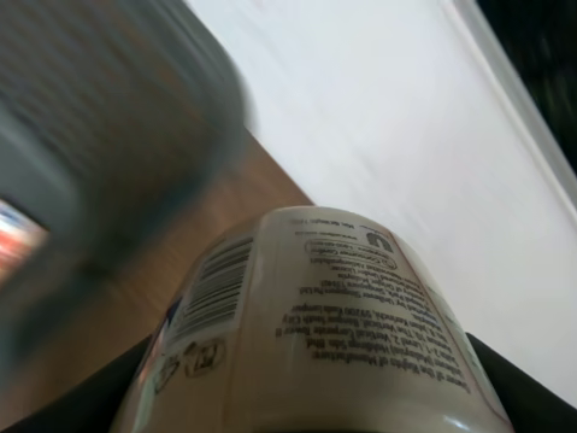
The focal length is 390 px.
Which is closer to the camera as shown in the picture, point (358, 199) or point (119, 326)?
point (119, 326)

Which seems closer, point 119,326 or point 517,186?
point 119,326

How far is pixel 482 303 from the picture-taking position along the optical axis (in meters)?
0.747

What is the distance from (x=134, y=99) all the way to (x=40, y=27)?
90 millimetres

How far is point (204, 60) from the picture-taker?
27.7 cm

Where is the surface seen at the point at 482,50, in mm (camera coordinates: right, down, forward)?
(235, -201, 461)

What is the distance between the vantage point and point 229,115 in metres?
0.288

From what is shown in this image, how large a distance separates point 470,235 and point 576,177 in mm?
176

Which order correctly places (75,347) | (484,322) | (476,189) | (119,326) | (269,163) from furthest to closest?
1. (484,322)
2. (269,163)
3. (476,189)
4. (119,326)
5. (75,347)

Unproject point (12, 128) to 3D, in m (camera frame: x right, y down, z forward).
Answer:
(-0.277, -0.088, 0.401)

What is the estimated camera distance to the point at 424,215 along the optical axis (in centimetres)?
65.5

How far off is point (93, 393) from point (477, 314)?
0.839 meters

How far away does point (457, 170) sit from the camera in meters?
0.577

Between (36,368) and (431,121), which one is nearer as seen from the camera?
(36,368)

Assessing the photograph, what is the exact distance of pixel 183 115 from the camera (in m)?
0.303

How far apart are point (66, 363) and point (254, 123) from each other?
0.431 m

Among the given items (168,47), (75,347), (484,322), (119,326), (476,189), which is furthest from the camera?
(484,322)

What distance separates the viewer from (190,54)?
277mm

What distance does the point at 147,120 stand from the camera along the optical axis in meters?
0.322

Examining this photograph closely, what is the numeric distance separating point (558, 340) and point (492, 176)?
1.391 feet

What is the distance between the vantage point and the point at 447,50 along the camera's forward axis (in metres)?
0.474

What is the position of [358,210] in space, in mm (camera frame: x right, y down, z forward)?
(127, -11, 704)

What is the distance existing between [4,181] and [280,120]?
381 millimetres
